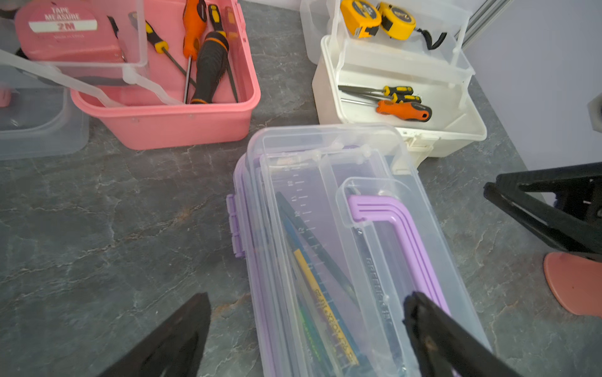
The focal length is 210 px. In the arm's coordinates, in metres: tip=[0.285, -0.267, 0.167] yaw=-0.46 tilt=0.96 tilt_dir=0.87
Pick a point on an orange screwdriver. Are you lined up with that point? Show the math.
Orange screwdriver: pixel (191, 25)
Where the gripper would land if it went straight down: (257, 298)
Offset right in the picture ≈ -0.127 m
Offset up in the picture ≈ 0.321 m
Picture right, in the arm's axes = (cos(yaw), sin(yaw)) = (cos(-0.46), sin(-0.46)) = (0.896, -0.444)
Picture up, in the arm's axes = (-sin(yaw), cos(yaw)) = (0.444, 0.896)
Move = offset right × picture right + offset up × picture up = -0.127 × (0.896, -0.444) + 0.321 × (0.444, 0.896) = (0.029, 0.344) m
Goal = tip + move = (0.285, -0.267) + (0.029, 0.344) = (0.314, 0.077) m
Distance to move = √(0.029² + 0.344²) = 0.345 m
Lined up (within 0.02 m)? 0.345 ≥ 0.02, so no
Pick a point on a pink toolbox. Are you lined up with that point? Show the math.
Pink toolbox: pixel (149, 124)
Where the gripper would land if it went straight down: (257, 298)
Offset right in the picture ≈ -0.124 m
Offset up in the picture ≈ 0.143 m
Picture right, in the arm's axes = (cos(yaw), sin(yaw)) = (cos(-0.46), sin(-0.46)) = (0.896, -0.444)
Picture up, in the arm's axes = (-sin(yaw), cos(yaw)) = (0.444, 0.896)
Move = offset right × picture right + offset up × picture up = -0.124 × (0.896, -0.444) + 0.143 × (0.444, 0.896) = (-0.048, 0.183) m
Goal = tip + move = (0.285, -0.267) + (-0.048, 0.183) = (0.237, -0.084) m
Distance to move = √((-0.048)² + 0.183²) = 0.189 m
Lined up (within 0.02 m)? 0.189 ≥ 0.02, so no
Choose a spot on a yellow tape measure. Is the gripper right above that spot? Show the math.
Yellow tape measure: pixel (360, 13)
Where the gripper would land if it went straight down: (257, 298)
Offset right in the picture ≈ 0.101 m
Offset up in the picture ≈ 0.349 m
Picture right, in the arm's axes = (cos(yaw), sin(yaw)) = (cos(-0.46), sin(-0.46)) = (0.896, -0.444)
Picture up, in the arm's axes = (-sin(yaw), cos(yaw)) = (0.444, 0.896)
Move = offset right × picture right + offset up × picture up = 0.101 × (0.896, -0.444) + 0.349 × (0.444, 0.896) = (0.245, 0.268) m
Goal = tip + move = (0.285, -0.267) + (0.245, 0.268) = (0.530, 0.001) m
Distance to move = √(0.245² + 0.268²) = 0.363 m
Lined up (within 0.02 m)? 0.363 ≥ 0.02, so no
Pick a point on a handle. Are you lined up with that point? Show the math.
Handle: pixel (371, 207)
Where the gripper would land if it went straight down: (257, 298)
Offset right in the picture ≈ 0.059 m
Offset up in the picture ≈ 0.058 m
Picture right, in the arm's axes = (cos(yaw), sin(yaw)) = (cos(-0.46), sin(-0.46)) = (0.896, -0.444)
Picture up, in the arm's axes = (-sin(yaw), cos(yaw)) = (0.444, 0.896)
Move = offset right × picture right + offset up × picture up = 0.059 × (0.896, -0.444) + 0.058 × (0.444, 0.896) = (0.079, 0.026) m
Goal = tip + move = (0.285, -0.267) + (0.079, 0.026) = (0.364, -0.241) m
Distance to move = √(0.079² + 0.026²) = 0.083 m
Lined up (within 0.02 m)? 0.083 ≥ 0.02, so no
